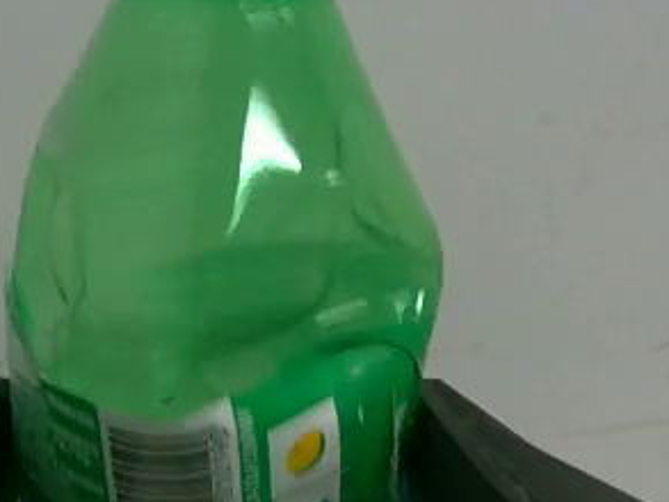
From where this photo was taken, how far away is the green bottle at x=218, y=268? Answer in a sentence. Answer: The range from the camera to the green bottle at x=218, y=268 is 0.109 metres.
I want the one farther from the camera, pixel x=546, y=320 or pixel x=71, y=5. Answer in a sentence. Answer: Of the two, pixel x=546, y=320 and pixel x=71, y=5, the farther is pixel x=546, y=320.
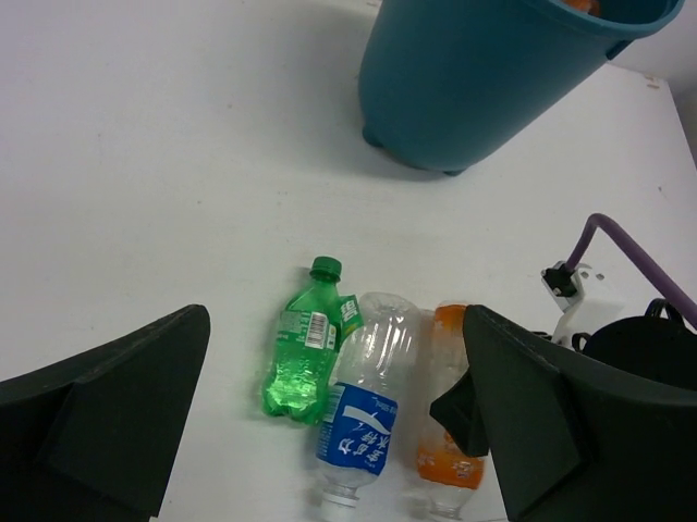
From where this photo was taken, how far away is the blue-labelled bottle at x=354, y=419? Answer in a sentence. Answer: The range from the camera to the blue-labelled bottle at x=354, y=419 is 0.368 metres.
I want the one farther from the camera, pixel x=277, y=237 or pixel x=607, y=362. Answer in a sentence. Answer: Of the two, pixel x=277, y=237 and pixel x=607, y=362, the farther is pixel x=277, y=237.
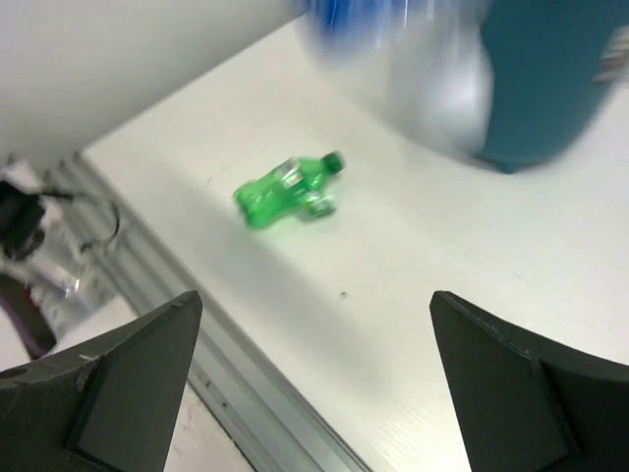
From where this photo was taken, how far away is the bin at x=550, y=79? Answer in a sentence. Answer: The range from the camera to the bin at x=550, y=79 is 0.411 metres.
I want the one farther from the camera, pixel x=46, y=267 or pixel x=135, y=109. Answer in a sentence. Answer: Of the two, pixel x=46, y=267 and pixel x=135, y=109, the farther is pixel x=135, y=109.
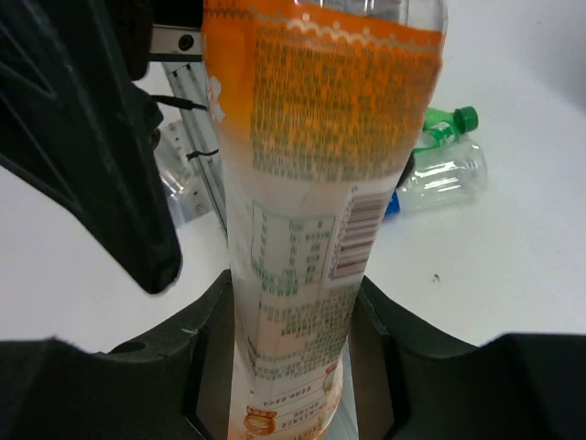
From where this photo was taken, how far away is the orange-labelled plastic bottle at x=311, y=182? Answer in a sentence. Answer: The range from the camera to the orange-labelled plastic bottle at x=311, y=182 is 0.088 metres.
I want the one farther from the camera, pixel x=81, y=94 or the green-capped bottle at x=449, y=122. Answer in a sentence. Answer: Of the two, pixel x=81, y=94 and the green-capped bottle at x=449, y=122, the farther is the green-capped bottle at x=449, y=122.
